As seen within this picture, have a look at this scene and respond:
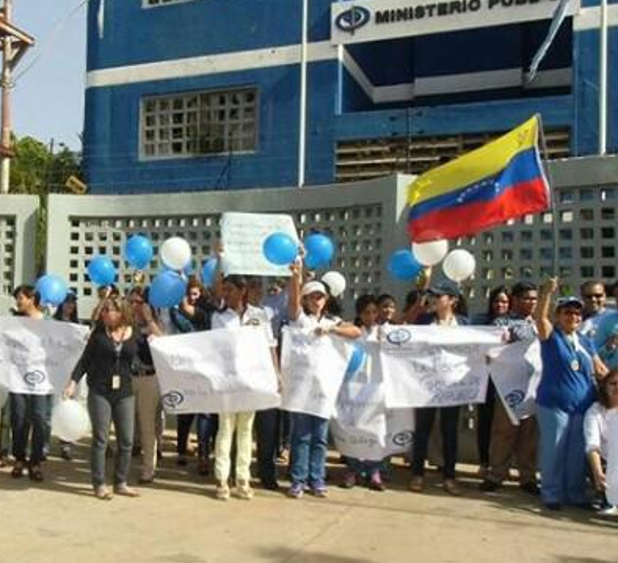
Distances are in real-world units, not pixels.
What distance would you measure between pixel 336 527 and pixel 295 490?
0.86 metres

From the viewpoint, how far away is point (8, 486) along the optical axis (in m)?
6.40

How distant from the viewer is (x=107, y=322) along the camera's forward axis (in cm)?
633

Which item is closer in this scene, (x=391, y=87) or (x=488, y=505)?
(x=488, y=505)

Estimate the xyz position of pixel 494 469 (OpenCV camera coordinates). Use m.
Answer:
(1.51, 1.53, 6.78)

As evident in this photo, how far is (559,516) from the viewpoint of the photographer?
19.4ft

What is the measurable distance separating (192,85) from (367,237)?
303 inches

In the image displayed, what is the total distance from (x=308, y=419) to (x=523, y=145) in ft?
9.56

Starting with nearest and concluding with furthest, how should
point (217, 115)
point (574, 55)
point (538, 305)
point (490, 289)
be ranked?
point (538, 305)
point (490, 289)
point (574, 55)
point (217, 115)

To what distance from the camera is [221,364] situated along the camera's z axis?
631cm

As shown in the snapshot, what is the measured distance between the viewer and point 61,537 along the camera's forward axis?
5.08 meters

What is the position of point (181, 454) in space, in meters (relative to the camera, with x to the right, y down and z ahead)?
(-1.19, 1.60, 7.61)

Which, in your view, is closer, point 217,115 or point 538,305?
point 538,305

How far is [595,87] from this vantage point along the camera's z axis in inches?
498

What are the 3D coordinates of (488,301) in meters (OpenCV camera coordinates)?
(1.63, 0.18, 7.54)

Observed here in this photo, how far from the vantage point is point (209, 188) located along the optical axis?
14736 mm

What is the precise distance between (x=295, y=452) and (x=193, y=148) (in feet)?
32.2

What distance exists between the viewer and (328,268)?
9033 millimetres

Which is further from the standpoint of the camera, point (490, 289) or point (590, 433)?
point (490, 289)

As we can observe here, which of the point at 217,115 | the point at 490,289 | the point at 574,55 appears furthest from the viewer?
the point at 217,115

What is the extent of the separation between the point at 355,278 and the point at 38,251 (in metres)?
4.31

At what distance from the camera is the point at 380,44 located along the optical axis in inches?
637

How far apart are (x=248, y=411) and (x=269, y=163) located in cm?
878
